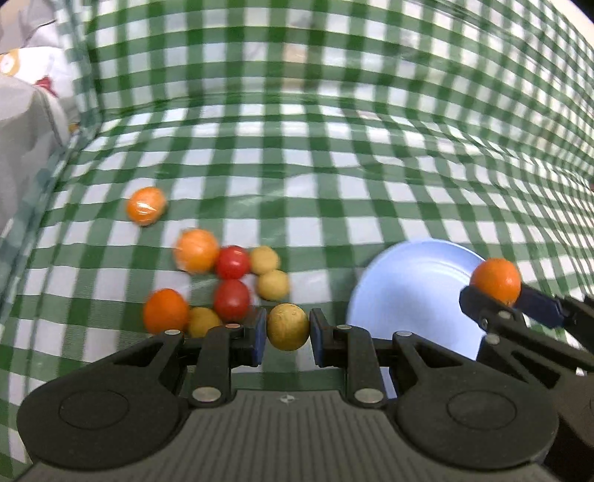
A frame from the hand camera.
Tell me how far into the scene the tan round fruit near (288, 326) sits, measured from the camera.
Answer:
13.2 centimeters
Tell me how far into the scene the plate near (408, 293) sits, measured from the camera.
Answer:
22.7 centimeters
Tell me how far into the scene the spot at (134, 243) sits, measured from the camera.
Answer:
23.3 centimeters
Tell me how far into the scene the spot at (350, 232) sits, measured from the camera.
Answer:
26.3 centimeters
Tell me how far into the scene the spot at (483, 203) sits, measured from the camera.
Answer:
30.5 centimeters
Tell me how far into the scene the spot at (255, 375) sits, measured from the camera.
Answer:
18.4 centimeters
